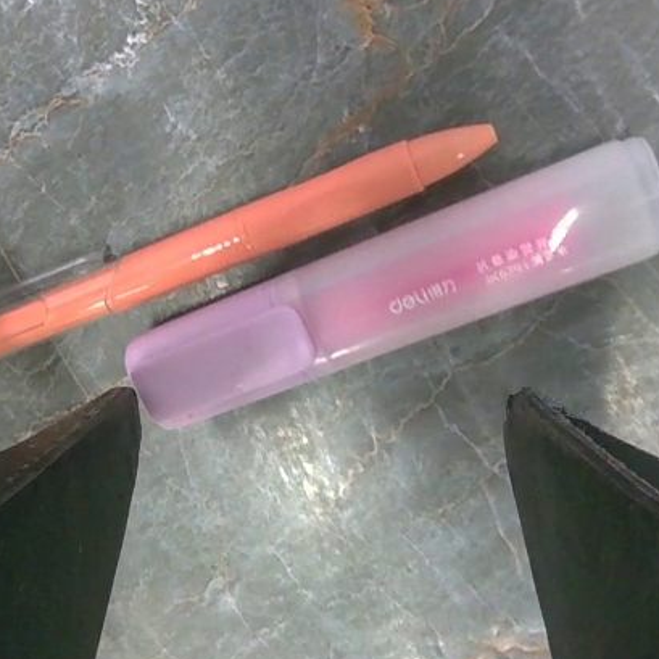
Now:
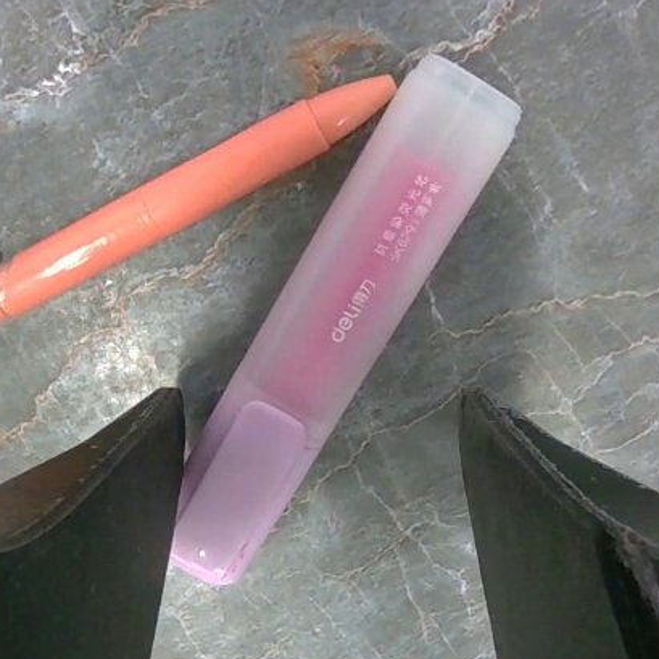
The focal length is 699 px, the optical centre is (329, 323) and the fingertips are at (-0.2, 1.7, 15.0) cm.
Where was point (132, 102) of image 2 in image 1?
[196, 64]
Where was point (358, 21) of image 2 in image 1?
out of view
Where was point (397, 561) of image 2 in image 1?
[486, 498]
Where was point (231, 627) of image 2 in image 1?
[328, 564]
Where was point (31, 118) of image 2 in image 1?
[107, 91]
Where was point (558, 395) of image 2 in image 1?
[644, 322]
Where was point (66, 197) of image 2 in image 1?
[144, 162]
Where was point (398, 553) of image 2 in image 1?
[487, 489]
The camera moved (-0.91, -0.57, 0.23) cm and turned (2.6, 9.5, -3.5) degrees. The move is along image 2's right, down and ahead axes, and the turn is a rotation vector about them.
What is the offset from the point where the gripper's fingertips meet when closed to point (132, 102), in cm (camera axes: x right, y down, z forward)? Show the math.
Match in image 1: (196, 64)
Lens distortion: small
With the camera's turn undone = (196, 64) rotated by (-2.6, -9.5, 3.5) degrees = (90, 77)
Parallax in x = 90 − 132 = -42 px
Pixels from centre = 90 − 329 = -239 px
Depth = (focal length × move right − pixels from centre × move ahead) / parallax = (699 × (-0.91) − (-239) × 0.23) / (-42) = (-636.09 − (-54.97)) / (-42) = -581.12 / (-42) = 13.8 cm
Right of the camera = (x − centre x) × depth / focal length = (132 − 329) × 13.8 / 699 = -3.9 cm
Down from the camera = (y − centre y) × depth / focal length = (102 − 323) × 13.8 / 699 = -4.4 cm
From the fingertips = (right, down, depth) − fingertips = (-3.9, -4.4, 13.8) − (-0.2, 1.7, 15.0) = (-3.7, -6.1, -1.2) cm
Between the fingers? no
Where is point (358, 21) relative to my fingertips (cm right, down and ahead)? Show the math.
Match in image 1: out of view, so can't triangulate
Depth ≈ 13.7 cm
Right of the camera = (x − centre x) × depth / focal length = (358 − 329) × 13.7 / 699 = 0.6 cm
Down from the camera = (y − centre y) × depth / focal length = (21 − 323) × 13.7 / 699 = -5.9 cm
From the fingertips = (right, down, depth) − fingertips = (0.6, -5.9, 13.7) − (-0.2, 1.7, 15.0) = (0.8, -7.6, -1.3) cm
Between the fingers? no
